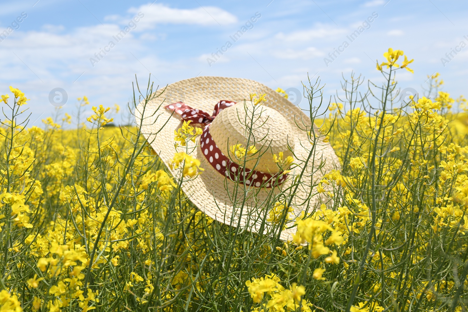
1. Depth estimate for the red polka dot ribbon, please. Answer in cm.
83.0cm
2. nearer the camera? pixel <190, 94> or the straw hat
the straw hat
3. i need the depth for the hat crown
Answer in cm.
81.2cm
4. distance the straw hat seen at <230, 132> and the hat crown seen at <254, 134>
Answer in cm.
4.2cm
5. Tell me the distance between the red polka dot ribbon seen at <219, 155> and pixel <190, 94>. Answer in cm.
26.3cm
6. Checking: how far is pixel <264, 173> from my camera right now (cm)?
82.9cm
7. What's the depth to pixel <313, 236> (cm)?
46.0cm
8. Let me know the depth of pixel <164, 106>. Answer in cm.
98.2cm
